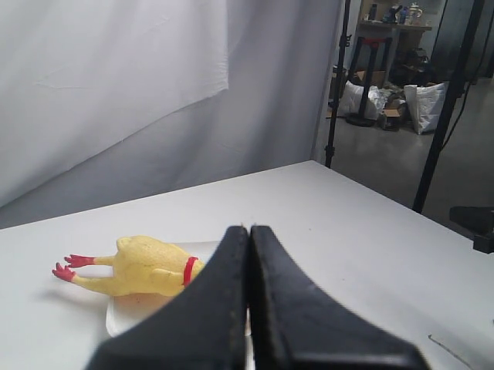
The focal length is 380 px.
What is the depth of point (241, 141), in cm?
129.8
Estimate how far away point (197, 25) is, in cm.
103.5
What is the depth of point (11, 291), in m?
0.60
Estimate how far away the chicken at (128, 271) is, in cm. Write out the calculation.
Actual size ≈ 8.1 cm
Edges: (128, 238), (128, 294)
Size in the image = 294 − 238 = 56 px
Depth = focal length × actual size ÷ size in the image = 380 × 8.1 ÷ 56 = 55.0 cm
